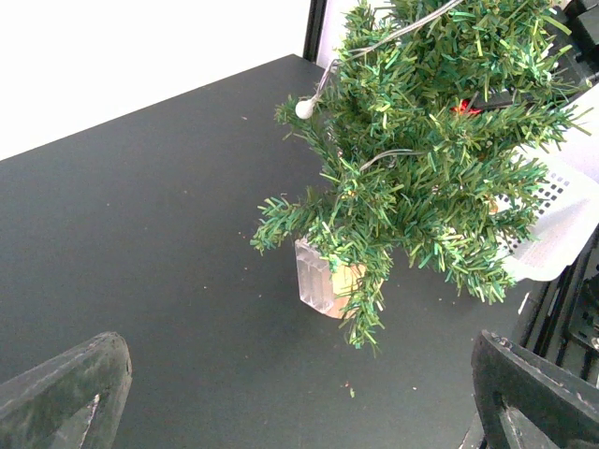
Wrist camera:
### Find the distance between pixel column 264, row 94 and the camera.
76.8 cm.

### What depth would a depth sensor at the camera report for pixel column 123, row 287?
42.9 cm.

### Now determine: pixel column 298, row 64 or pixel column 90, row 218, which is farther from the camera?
Pixel column 298, row 64.

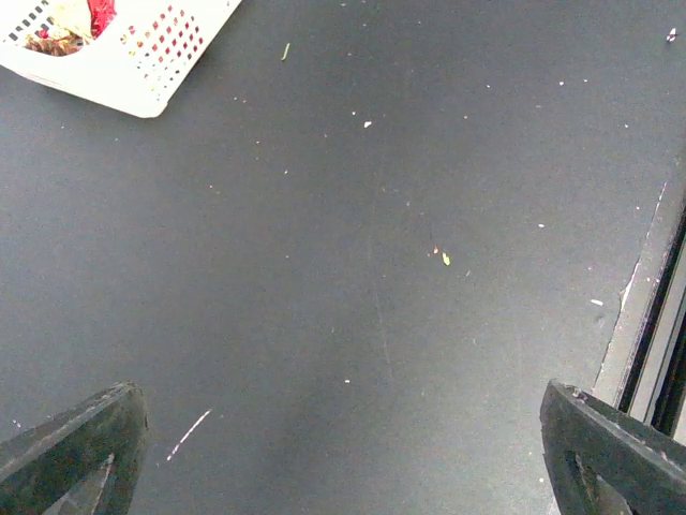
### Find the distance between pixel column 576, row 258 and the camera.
28.4 cm.

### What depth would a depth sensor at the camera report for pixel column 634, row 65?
33.2 cm.

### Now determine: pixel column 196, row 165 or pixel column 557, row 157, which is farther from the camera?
Pixel column 196, row 165.

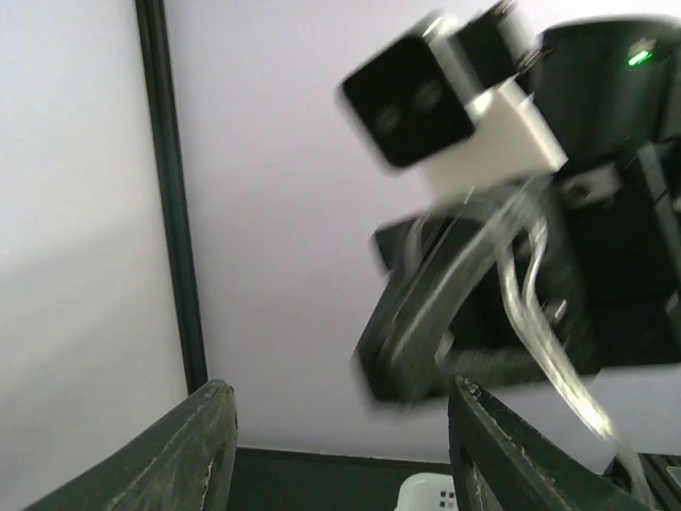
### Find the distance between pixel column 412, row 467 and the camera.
70.1 cm.

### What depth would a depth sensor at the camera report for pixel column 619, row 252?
12.7 cm.

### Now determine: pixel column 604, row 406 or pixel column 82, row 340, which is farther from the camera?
Pixel column 604, row 406.

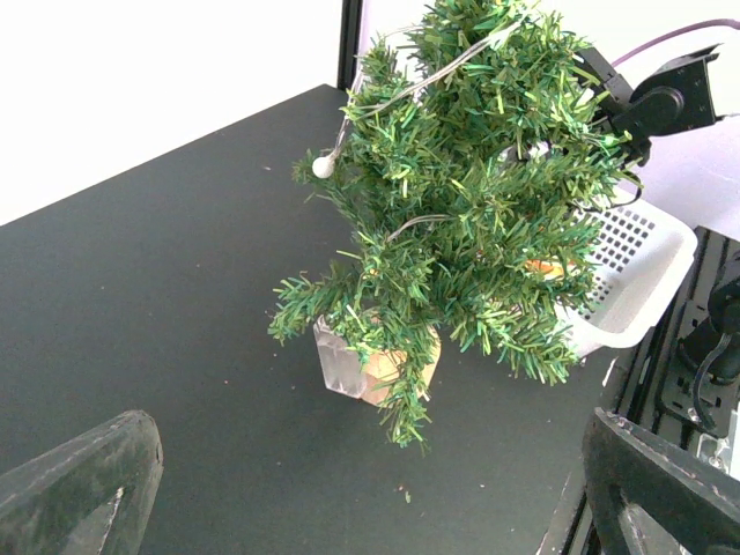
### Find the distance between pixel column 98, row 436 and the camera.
7.8 cm.

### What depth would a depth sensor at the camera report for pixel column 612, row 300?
58.1 cm.

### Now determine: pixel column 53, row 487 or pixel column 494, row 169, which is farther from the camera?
Pixel column 494, row 169.

